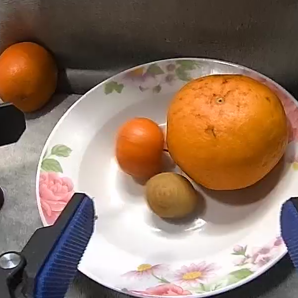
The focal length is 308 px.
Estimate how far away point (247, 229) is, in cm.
16.1
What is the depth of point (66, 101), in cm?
27.3
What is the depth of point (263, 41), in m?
0.204
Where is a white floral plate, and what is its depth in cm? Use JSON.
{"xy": [128, 244], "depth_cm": 16.3}
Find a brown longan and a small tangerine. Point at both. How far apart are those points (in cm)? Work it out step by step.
Brown longan: pixel (171, 195), depth: about 16.6 cm
Small tangerine: pixel (140, 148), depth: about 18.6 cm
Difference across the image: about 3.1 cm
Depth difference = 18.6 - 16.6 = 2.0 cm
Straight-line distance = sqrt(difference across the image^2 + depth difference^2) = sqrt(3.1^2 + 2.0^2) = 3.7 cm
